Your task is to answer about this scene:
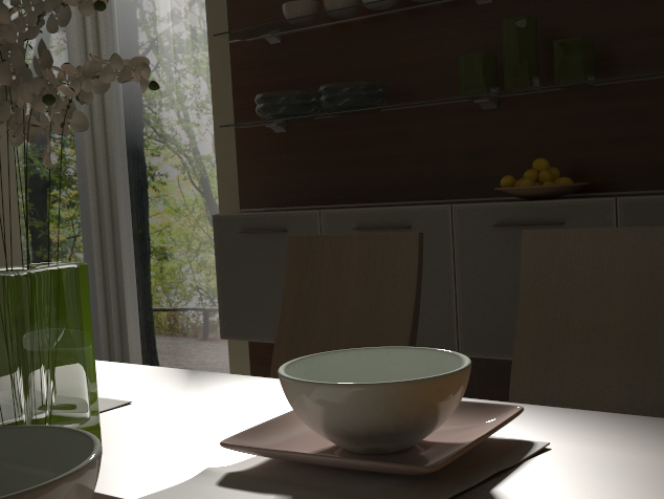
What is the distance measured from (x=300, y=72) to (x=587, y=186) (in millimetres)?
1452

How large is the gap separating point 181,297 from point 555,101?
241cm

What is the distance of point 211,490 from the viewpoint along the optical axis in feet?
3.31

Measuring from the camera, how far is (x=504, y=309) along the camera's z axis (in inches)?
131

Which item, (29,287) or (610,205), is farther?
(610,205)

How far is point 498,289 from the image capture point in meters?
3.35

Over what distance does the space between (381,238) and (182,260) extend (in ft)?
10.5

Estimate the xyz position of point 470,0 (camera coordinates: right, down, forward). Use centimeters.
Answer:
(55, -98, 370)

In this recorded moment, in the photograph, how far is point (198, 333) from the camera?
5.01 metres

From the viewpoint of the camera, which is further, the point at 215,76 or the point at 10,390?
the point at 215,76

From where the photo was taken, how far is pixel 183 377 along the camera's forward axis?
5.52 ft

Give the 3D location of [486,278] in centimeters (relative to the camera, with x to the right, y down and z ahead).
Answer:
(56, 10, 337)

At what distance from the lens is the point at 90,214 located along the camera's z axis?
5.27 meters

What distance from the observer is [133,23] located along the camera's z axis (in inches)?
201

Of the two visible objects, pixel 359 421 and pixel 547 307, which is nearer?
pixel 359 421

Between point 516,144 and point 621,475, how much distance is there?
108 inches

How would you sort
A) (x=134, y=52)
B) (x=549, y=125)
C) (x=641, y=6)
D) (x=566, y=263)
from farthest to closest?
(x=134, y=52), (x=549, y=125), (x=641, y=6), (x=566, y=263)

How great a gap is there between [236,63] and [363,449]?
361cm

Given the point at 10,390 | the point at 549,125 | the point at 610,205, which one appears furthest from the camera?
the point at 549,125

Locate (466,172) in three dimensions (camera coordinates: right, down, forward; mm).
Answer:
(544, -311, 3770)

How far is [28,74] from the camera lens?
1.08 m

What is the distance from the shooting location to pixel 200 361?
5.02 meters

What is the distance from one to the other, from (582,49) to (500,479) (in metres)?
2.52
